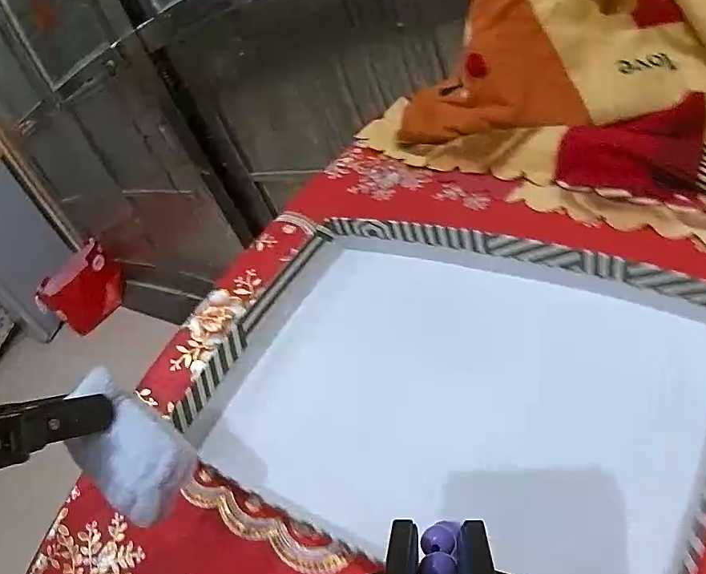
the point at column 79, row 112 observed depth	145.1 cm
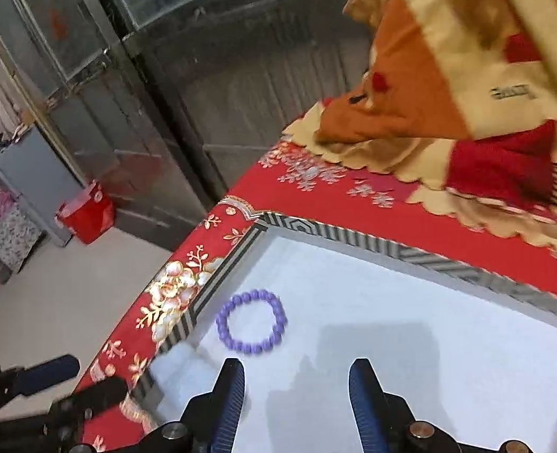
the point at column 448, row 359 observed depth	20.8 cm
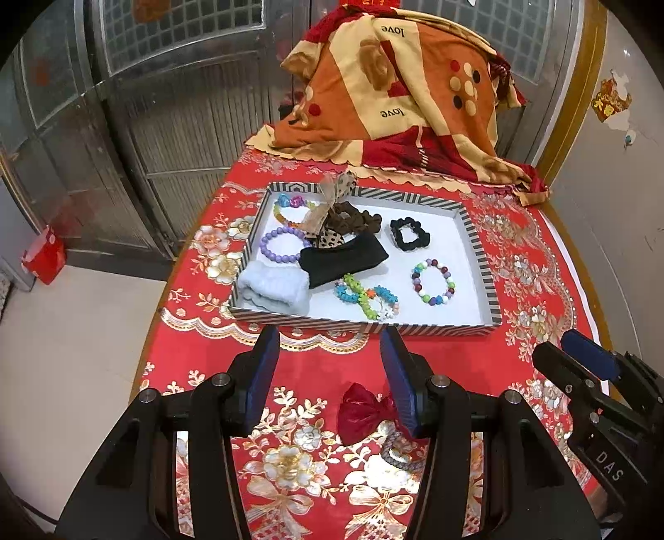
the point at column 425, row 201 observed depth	39.7 cm
